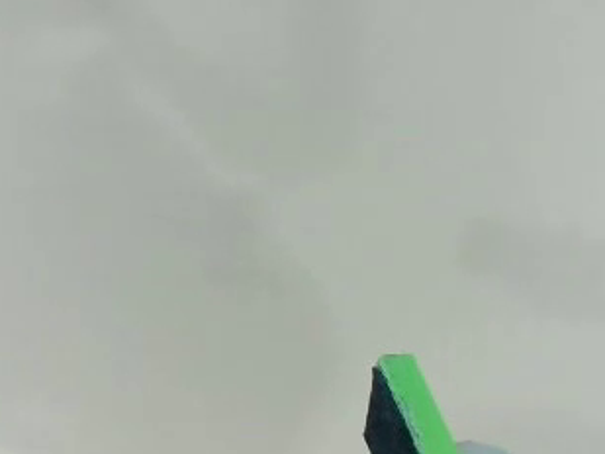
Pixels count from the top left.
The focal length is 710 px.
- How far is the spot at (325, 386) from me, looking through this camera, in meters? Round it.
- That's 0.32 meters.
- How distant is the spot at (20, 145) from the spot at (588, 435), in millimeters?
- About 299 millimeters, straight-line.
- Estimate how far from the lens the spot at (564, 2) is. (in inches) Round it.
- Close to 11 inches.
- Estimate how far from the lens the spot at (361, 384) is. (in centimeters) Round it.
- It's roughly 31 centimeters from the lens.
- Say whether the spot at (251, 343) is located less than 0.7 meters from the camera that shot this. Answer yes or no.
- yes
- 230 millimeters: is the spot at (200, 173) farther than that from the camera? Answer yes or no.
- yes
